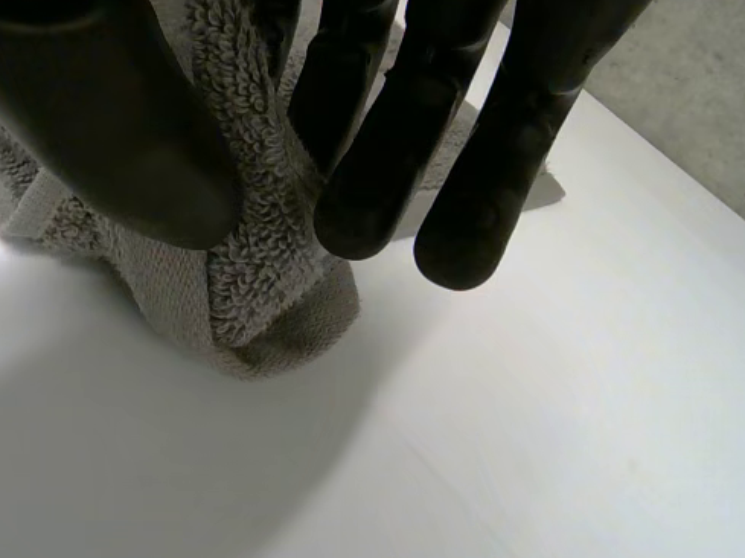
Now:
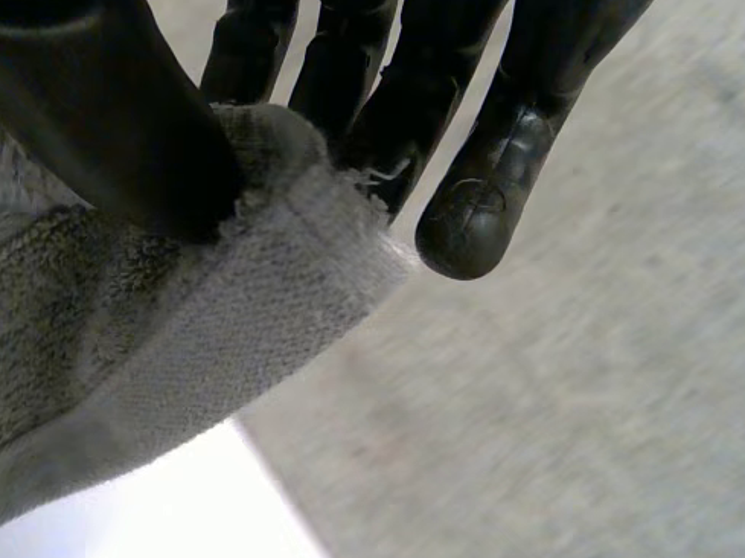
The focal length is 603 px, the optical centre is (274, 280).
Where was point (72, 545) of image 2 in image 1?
[593, 206]
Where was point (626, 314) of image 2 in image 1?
out of view
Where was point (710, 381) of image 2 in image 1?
out of view
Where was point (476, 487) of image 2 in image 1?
out of view
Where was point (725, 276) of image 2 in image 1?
out of view
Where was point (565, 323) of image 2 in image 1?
out of view
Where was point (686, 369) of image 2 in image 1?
out of view
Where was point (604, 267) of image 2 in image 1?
out of view
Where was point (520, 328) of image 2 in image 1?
out of view
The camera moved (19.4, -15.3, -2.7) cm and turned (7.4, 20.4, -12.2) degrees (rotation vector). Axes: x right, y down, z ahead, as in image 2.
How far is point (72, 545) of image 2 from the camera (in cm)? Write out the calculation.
In image 1: (593, 206)
Lens distortion: small
With the camera's turn undone = (593, 206) rotated by (-7.4, -20.4, 12.2) degrees = (353, 328)
Shift in x = 353 - 72 = 281 px
Pixels from centre = 353 - 274 = 79 px
Depth = (focal length * move right - pixels from centre * move ahead) / shift = (603 * 19.4 - 79 * (-2.7)) / 281 = (11698.2 - (-213.3)) / 281 = 11911.5 / 281 = 42.4 cm
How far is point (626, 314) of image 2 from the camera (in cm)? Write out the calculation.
In image 1: out of view, so can't triangulate
Depth by eye: about 54.0 cm
